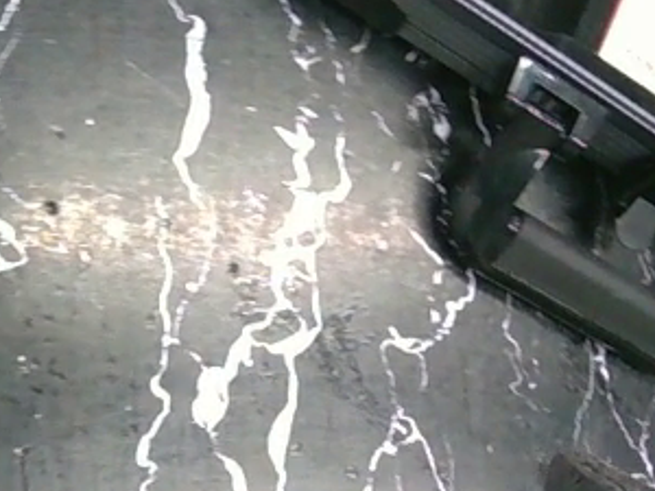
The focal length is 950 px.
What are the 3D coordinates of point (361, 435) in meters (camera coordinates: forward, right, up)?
(0.336, 0.012, -0.069)

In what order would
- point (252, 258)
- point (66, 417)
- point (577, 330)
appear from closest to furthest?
1. point (66, 417)
2. point (252, 258)
3. point (577, 330)

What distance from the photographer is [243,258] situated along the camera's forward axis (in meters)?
0.33

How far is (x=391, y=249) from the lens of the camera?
1.140 feet

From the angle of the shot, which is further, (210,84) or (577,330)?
(577,330)

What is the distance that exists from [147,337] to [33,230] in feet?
0.17

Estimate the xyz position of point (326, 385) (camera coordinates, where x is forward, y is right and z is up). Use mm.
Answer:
(334, -1, -50)

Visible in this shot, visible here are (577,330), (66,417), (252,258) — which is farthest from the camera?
(577,330)

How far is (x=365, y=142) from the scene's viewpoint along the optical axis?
0.35 m

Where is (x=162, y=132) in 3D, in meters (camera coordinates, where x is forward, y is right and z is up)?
(0.322, -0.056, 0.038)

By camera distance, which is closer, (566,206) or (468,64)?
(468,64)

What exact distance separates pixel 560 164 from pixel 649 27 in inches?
2.27

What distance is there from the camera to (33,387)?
299 mm

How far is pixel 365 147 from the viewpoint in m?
0.35

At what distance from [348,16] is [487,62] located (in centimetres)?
5.4

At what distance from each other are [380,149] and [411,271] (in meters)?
0.05

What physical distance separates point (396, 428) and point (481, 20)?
0.14 meters

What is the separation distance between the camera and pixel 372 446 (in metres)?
0.34

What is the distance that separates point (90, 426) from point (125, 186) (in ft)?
0.26

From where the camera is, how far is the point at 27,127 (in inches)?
12.08

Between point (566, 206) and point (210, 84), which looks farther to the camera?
point (566, 206)

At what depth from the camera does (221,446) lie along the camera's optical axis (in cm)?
31.8

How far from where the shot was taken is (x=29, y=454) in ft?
0.97
